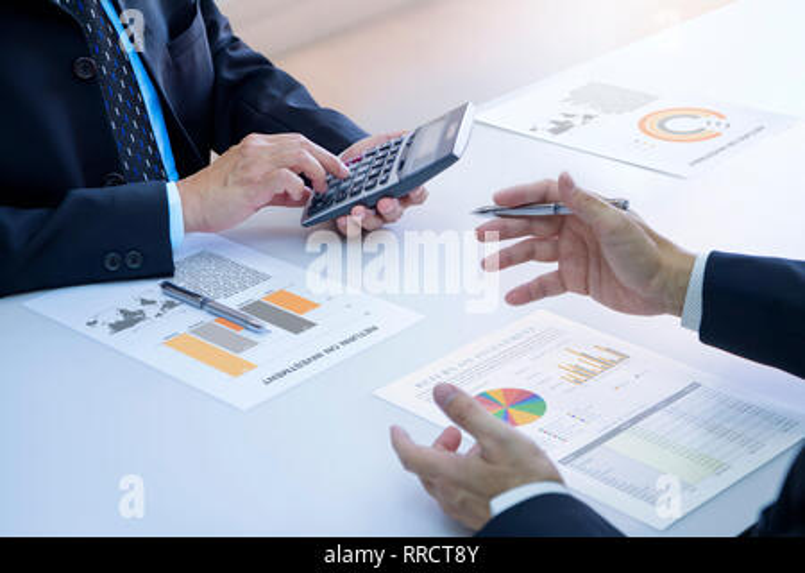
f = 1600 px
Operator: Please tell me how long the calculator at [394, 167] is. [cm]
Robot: About 19.1 cm
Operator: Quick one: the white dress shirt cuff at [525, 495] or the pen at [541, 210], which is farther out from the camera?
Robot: The pen
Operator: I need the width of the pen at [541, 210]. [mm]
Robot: About 10 mm
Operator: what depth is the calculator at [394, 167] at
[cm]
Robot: About 155.8 cm
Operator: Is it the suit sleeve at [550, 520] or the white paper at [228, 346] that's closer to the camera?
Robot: The suit sleeve
